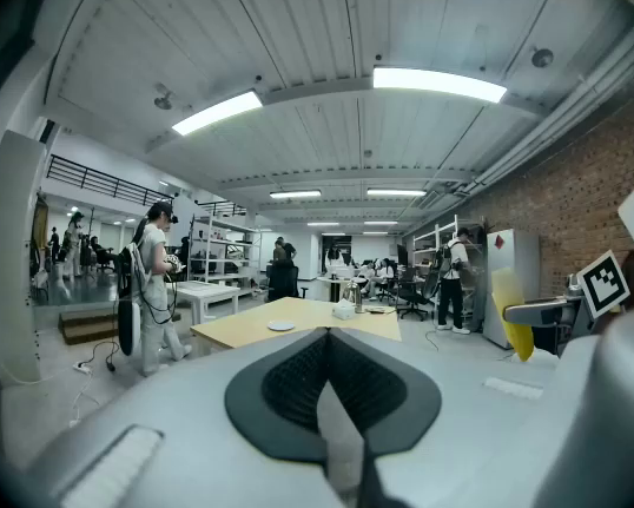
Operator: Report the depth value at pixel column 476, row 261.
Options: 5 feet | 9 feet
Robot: 9 feet
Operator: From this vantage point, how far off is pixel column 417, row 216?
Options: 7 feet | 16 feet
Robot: 16 feet
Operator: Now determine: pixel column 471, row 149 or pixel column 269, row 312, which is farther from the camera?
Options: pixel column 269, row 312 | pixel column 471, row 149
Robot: pixel column 471, row 149
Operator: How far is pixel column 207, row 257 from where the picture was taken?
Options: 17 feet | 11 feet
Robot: 11 feet
